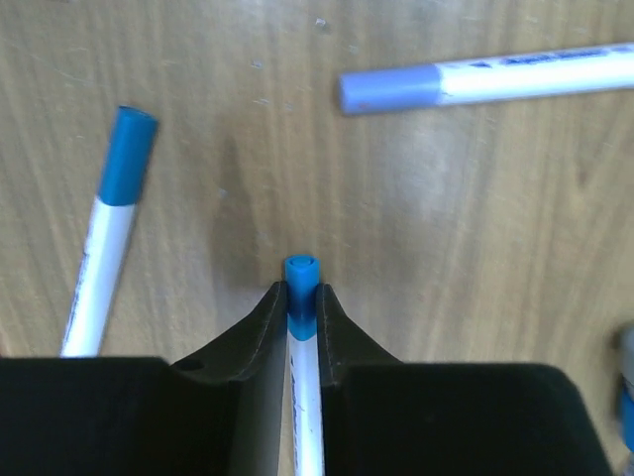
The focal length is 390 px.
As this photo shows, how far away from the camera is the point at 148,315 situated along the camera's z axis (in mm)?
155

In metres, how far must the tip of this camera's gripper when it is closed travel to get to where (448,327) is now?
0.07

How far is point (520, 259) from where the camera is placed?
0.16 metres

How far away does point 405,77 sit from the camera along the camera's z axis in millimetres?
119

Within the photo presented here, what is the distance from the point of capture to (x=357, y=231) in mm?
147

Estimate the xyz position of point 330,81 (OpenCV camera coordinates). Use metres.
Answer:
(0.003, -0.052, 0.125)

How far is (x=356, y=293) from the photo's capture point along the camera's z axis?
0.16m

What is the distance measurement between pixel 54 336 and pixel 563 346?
220 mm

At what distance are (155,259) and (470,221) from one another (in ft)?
0.40

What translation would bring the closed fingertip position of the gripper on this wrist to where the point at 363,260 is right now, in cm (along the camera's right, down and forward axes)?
(2.3, -1.2, 0.2)

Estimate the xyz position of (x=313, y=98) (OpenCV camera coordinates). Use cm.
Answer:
(-0.2, -4.7, 12.7)

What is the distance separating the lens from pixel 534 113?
0.438 feet

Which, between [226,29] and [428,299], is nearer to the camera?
[226,29]

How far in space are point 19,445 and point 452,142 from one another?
0.14m

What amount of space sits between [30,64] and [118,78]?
2.6cm

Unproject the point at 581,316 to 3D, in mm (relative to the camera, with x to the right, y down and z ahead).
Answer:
(116, 33, 170)

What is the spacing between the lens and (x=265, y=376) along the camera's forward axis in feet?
0.28

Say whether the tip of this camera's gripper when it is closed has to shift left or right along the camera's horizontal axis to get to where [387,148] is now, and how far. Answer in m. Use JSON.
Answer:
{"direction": "right", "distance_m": 0.030}

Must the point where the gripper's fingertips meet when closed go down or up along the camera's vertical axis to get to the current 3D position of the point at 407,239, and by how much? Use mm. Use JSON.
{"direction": "up", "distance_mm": 20}

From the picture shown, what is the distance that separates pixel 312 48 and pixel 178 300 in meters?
0.10

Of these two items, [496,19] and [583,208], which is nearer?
[496,19]

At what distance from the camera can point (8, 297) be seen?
14.8cm

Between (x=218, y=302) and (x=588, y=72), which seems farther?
(x=218, y=302)

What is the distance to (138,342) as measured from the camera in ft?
0.53

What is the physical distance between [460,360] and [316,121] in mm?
123
